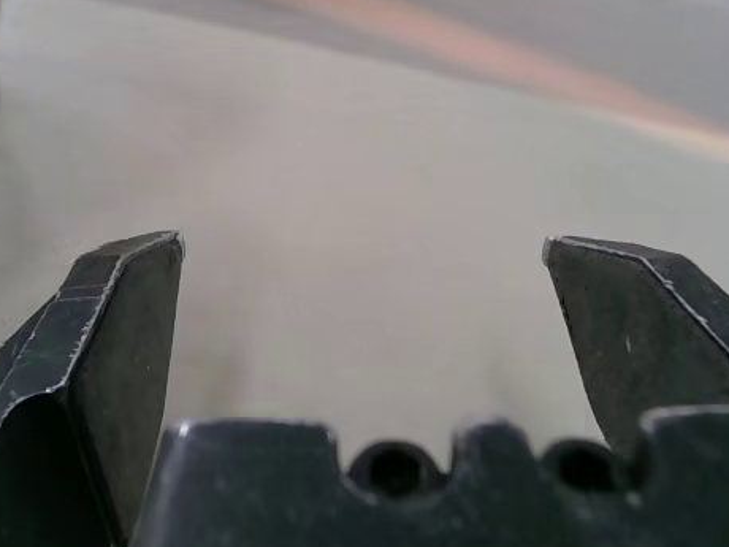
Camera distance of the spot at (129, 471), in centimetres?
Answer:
The spot at (129, 471) sits about 7.1 cm away.
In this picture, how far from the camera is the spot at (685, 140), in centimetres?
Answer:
That's 31.9 cm.
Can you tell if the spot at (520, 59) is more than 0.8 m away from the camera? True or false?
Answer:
false
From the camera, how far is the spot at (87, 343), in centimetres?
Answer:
It's 6.3 cm away.
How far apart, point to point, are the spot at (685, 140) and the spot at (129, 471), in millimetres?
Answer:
The distance is about 324 mm.
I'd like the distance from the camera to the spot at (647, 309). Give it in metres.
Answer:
I'd say 0.079 m.
